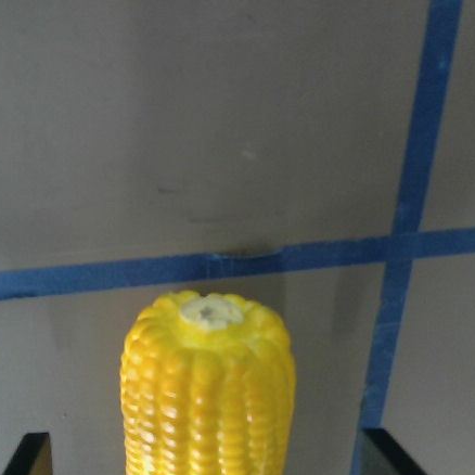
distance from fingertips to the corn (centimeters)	4.5
